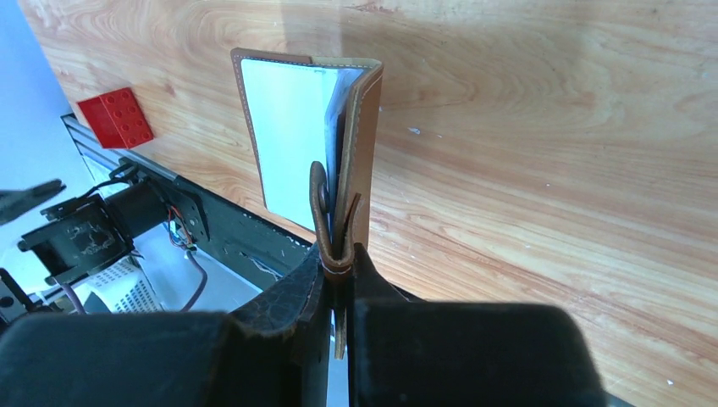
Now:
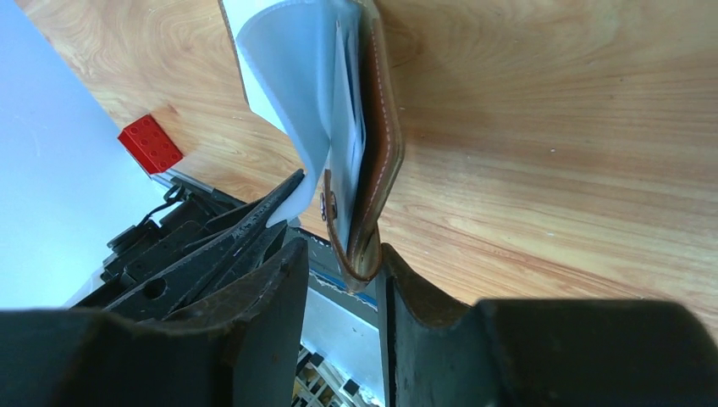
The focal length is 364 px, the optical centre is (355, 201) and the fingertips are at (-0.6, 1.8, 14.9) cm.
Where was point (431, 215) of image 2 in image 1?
[431, 224]
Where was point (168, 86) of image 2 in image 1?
[179, 67]
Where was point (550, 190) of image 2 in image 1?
[537, 213]
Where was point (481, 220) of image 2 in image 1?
[474, 232]
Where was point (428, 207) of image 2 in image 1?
[431, 217]
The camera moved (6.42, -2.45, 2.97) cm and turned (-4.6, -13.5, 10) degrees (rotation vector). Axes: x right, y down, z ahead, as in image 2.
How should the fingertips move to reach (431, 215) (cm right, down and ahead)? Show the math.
Match in image 1: (431, 224)
Lens distortion: small
Without the rotation = (431, 224) rotated by (4.6, 13.5, -10) degrees = (527, 173)
Disparity in x = 527 − 431 = 96 px
Pixels from centre = 527 − 355 = 172 px
Depth = (focal length × move right − pixels from centre × move ahead) ÷ disparity = (364 × 6.42 − 172 × 2.97) ÷ 96 = (2336.88 − 510.84) ÷ 96 = 1826.04 ÷ 96 = 19.0 cm
Right of the camera = (x − centre x) × depth ÷ focal length = (431 − 355) × 19.0 ÷ 364 = 4.0 cm
Down from the camera = (y − centre y) × depth ÷ focal length = (215 − 201) × 19.0 ÷ 364 = 0.7 cm
From the fingertips = (right, down, depth) − fingertips = (4.0, 0.7, 19.0) − (-0.6, 1.8, 14.9) = (4.6, -1.1, 4.1) cm
Between the fingers? no
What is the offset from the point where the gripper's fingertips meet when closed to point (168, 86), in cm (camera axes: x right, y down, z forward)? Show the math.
Match in image 1: (179, 67)
Lens distortion: small
Without the rotation = (179, 67) rotated by (4.6, 13.5, -10) degrees = (251, 70)
Disparity in x = 251 − 168 = 83 px
Pixels from centre = 251 − 355 = -104 px
Depth = (focal length × move right − pixels from centre × move ahead) ÷ disparity = (364 × 6.42 − (-104) × 2.97) ÷ 83 = (2336.88 − (-308.88)) ÷ 83 = 2645.76 ÷ 83 = 31.9 cm
Right of the camera ≈ -16.6 cm
Down from the camera ≈ -10.2 cm
From the fingertips = (right, down, depth) − fingertips = (-16.6, -10.2, 31.9) − (-0.6, 1.8, 14.9) = (-16.0, -12.0, 17.0) cm
Between the fingers? no
